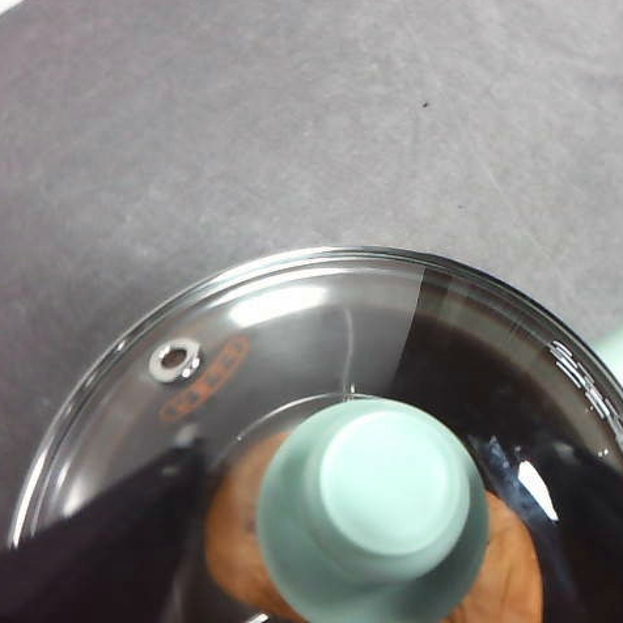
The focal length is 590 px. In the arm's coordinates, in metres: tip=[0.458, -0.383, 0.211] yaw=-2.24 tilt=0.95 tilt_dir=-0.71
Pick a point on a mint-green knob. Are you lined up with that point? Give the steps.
Mint-green knob: at (385, 487)
Where the gripper would land if lowered vertically: (378, 452)
Gap right in the picture ≈ 0.001 m
Gap up in the picture ≈ -0.012 m
Picture right, in the arm's axes = (cos(yaw), sin(yaw)) = (cos(-2.24), sin(-2.24)) = (-0.620, -0.784)
Picture up, in the arm's axes = (-sin(yaw), cos(yaw)) = (0.784, -0.620)
Move = gap right × picture right + gap up × picture up = 0.001 × (-0.620, -0.784) + (-0.012) × (0.784, -0.620) = (-0.010, 0.007) m
New position = tip + move = (0.458, -0.383) + (-0.010, 0.007) = (0.448, -0.376) m
Length of the move = √((-0.010)² + 0.007²) = 0.012 m
Lined up (within 0.02 m)? 0.012 < 0.02, so yes
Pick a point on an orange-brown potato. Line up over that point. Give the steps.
Orange-brown potato: at (507, 571)
Where the gripper would land if lowered vertically: (378, 452)
Gap right in the picture ≈ 0.034 m
Gap up in the picture ≈ -0.017 m
Picture right, in the arm's axes = (cos(yaw), sin(yaw)) = (cos(-2.24), sin(-2.24)) = (-0.620, -0.784)
Picture up, in the arm's axes = (-sin(yaw), cos(yaw)) = (0.784, -0.620)
Move = gap right × picture right + gap up × picture up = 0.034 × (-0.620, -0.784) + (-0.017) × (0.784, -0.620) = (-0.034, -0.016) m
New position = tip + move = (0.458, -0.383) + (-0.034, -0.016) = (0.424, -0.399) m
Length of the move = √((-0.034)² + (-0.016)²) = 0.038 m
Lined up already (within 0.02 m)? 0.038 ≥ 0.02, so no
